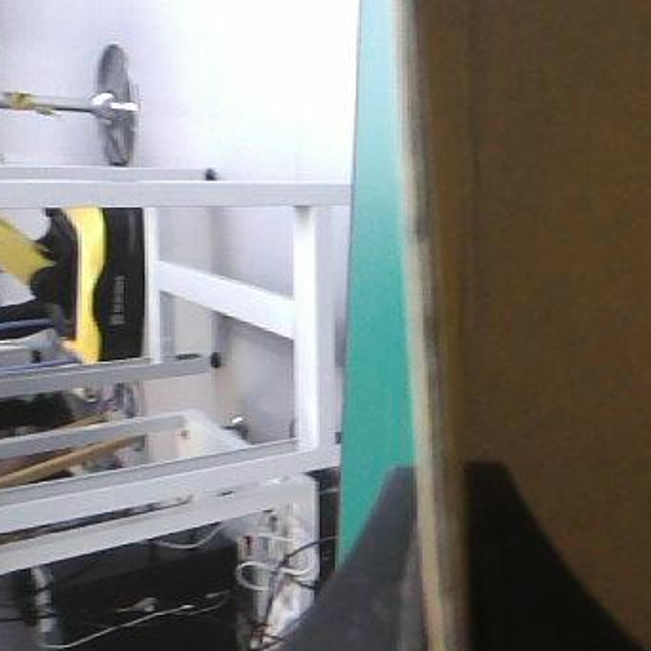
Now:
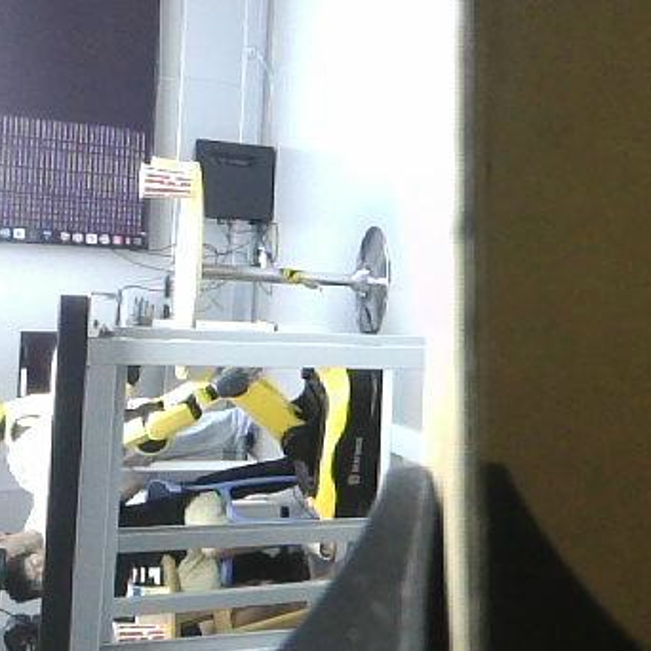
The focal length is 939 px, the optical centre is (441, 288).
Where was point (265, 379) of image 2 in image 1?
[2, 218]
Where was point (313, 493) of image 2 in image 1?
[71, 336]
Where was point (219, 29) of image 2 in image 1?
out of view
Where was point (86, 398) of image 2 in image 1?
out of view
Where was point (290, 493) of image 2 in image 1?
[42, 337]
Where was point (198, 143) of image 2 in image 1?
out of view
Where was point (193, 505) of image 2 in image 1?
out of view
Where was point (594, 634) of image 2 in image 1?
on the gripper
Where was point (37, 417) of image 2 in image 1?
out of view
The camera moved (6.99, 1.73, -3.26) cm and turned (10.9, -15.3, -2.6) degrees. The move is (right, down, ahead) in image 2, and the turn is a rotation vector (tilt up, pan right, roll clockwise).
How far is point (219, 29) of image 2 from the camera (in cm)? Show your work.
Same point in image 1: out of view, so can't triangulate
Depth by eye ≈ 555.0 cm
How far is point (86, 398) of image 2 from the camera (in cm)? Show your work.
Same point in image 1: out of view, so can't triangulate
Depth by eye ≈ 163.0 cm
